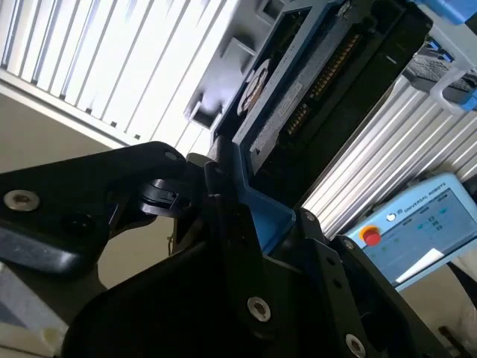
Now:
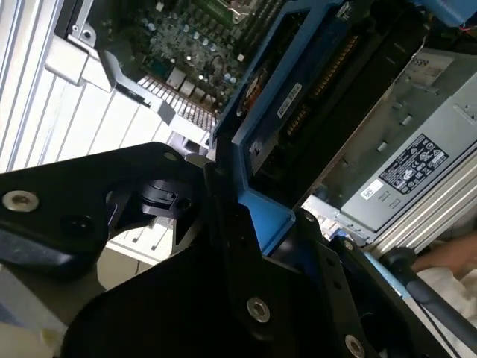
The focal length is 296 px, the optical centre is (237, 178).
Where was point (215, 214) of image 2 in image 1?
on the gripper
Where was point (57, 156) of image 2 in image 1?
[100, 39]
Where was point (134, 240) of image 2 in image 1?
hidden
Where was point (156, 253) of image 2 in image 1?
hidden
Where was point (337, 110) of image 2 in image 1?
moved
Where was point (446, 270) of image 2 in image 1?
out of view
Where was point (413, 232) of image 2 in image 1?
out of view
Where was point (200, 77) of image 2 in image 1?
out of view
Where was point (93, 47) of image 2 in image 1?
out of view
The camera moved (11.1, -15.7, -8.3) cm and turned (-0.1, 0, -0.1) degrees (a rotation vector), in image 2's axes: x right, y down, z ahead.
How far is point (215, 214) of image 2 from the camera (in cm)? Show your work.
Match in image 1: it moves with the camera, so can't triangulate
Estimated depth ~ 8.9 cm
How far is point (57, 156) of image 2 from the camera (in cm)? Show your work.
Match in image 1: (100, 39)
Lens distortion: small
Corrected for the turn = (100, 39) rotated by (0.1, 0, 0.1) degrees = (100, 38)
Disparity in y = 38 - 156 = -118 px
Pixels from centre = 38 - 178 = -140 px
Depth = (focal length * move down - pixels from centre * move ahead) / disparity = (296 * (-15.7) - (-140) * (-8.3)) / (-118) = (-4647.2 - 1162) / (-118) = -5809.2 / (-118) = 49.2 cm
